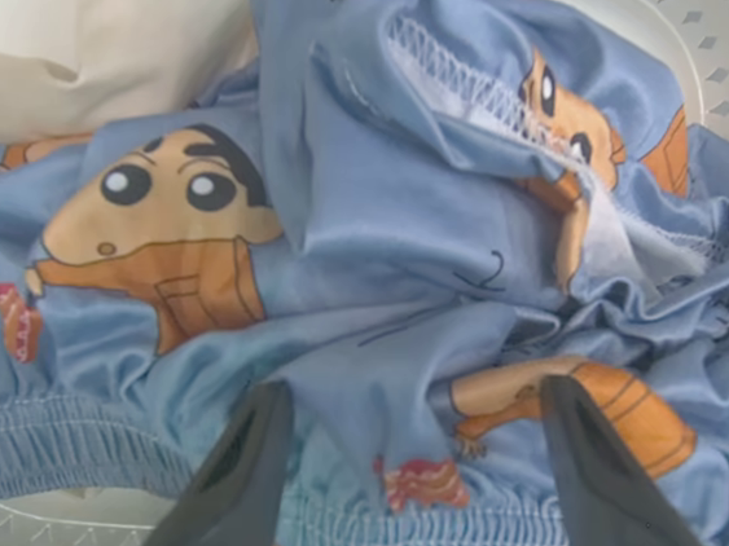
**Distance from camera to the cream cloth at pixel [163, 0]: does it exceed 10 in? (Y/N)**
N

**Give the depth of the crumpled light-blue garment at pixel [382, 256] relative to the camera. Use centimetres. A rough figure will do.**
Around 10 cm

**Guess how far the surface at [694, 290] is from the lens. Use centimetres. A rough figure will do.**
Around 11 cm

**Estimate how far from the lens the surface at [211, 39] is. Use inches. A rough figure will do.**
Around 5 in

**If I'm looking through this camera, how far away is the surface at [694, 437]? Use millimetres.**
Around 99 mm

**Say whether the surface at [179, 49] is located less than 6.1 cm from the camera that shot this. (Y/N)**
N

